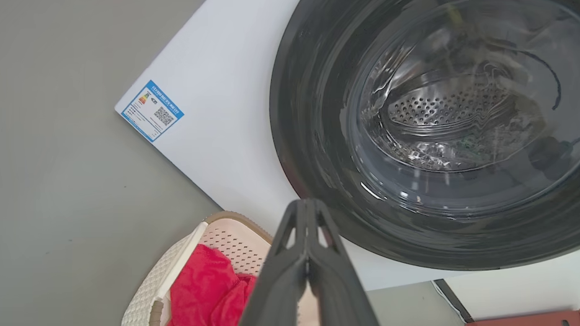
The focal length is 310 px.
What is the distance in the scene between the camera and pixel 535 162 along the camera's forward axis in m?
0.39

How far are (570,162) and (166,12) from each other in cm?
85.7

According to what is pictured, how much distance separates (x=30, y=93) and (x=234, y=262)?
1.404 ft

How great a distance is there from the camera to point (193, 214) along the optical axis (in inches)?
23.50

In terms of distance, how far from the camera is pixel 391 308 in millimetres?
986

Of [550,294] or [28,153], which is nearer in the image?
[28,153]

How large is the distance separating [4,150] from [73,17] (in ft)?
0.97

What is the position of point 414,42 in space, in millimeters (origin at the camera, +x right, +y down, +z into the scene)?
(149, -145, 352)

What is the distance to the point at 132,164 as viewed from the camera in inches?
21.61

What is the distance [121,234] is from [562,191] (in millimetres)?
648

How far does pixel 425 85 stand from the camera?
0.39 metres

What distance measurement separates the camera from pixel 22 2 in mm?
512

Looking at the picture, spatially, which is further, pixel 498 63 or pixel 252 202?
pixel 252 202

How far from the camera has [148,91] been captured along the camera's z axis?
492 millimetres

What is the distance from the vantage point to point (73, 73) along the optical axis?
0.53m

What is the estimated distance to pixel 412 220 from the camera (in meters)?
0.46

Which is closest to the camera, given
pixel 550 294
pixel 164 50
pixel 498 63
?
pixel 498 63

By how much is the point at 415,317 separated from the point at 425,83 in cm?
100.6

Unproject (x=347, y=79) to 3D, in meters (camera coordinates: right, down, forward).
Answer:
(0.073, -0.107, 0.382)

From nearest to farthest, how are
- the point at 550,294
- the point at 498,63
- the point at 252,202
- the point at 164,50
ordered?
the point at 498,63
the point at 164,50
the point at 252,202
the point at 550,294

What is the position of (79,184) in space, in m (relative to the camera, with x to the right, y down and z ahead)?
(-0.323, 0.033, 0.477)

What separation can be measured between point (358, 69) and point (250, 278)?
1.368 feet

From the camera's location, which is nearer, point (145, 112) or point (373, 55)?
point (373, 55)
